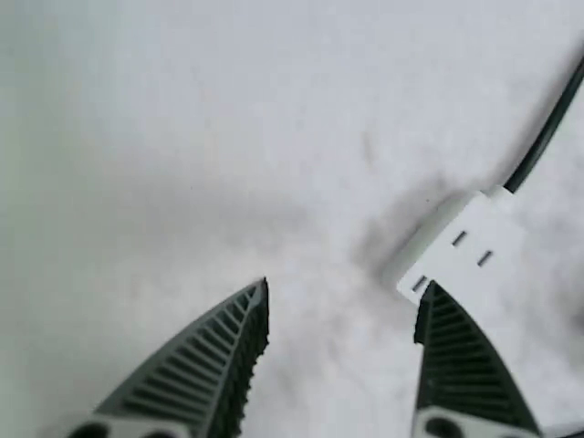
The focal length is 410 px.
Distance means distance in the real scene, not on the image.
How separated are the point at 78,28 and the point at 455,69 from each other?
133mm

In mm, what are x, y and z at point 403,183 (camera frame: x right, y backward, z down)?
(43, -150, -11)

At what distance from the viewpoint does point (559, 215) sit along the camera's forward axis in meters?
0.148

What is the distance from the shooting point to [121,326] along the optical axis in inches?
6.84

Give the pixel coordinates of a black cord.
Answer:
(547,137)

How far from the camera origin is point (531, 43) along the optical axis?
138mm

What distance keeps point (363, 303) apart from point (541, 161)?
0.081 meters

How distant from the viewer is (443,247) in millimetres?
154

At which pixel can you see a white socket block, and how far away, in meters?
(453, 245), 0.153 meters

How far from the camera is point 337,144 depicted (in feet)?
0.492

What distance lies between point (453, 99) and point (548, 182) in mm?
45

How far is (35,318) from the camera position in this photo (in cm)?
17.7

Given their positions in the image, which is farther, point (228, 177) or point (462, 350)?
point (228, 177)

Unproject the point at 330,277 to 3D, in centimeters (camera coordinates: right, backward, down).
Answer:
(1.8, -16.0, 2.5)

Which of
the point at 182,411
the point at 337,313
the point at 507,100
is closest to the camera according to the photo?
the point at 182,411

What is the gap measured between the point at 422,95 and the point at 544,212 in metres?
0.060

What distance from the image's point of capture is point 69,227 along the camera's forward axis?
0.547 feet

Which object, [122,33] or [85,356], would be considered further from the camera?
[85,356]

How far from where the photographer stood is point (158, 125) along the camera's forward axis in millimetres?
154
